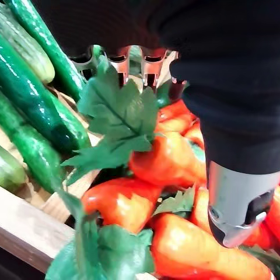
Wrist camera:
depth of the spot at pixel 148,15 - 2.1 inches.
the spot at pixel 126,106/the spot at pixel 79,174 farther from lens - The spot at pixel 79,174.
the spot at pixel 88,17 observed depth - 2.5 inches.
